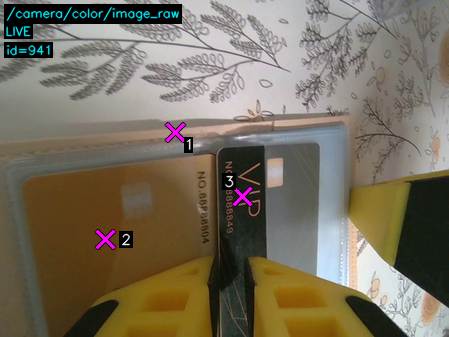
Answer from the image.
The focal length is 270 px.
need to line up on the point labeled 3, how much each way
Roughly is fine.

right by 0 centimetres, then up by 2 centimetres

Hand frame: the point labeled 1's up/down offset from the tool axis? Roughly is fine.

up by 4 centimetres

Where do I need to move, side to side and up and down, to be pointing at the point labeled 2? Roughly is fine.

left by 4 centimetres, then up by 2 centimetres

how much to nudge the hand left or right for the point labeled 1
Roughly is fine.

left by 2 centimetres

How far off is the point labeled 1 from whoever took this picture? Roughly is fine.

approximately 9 centimetres

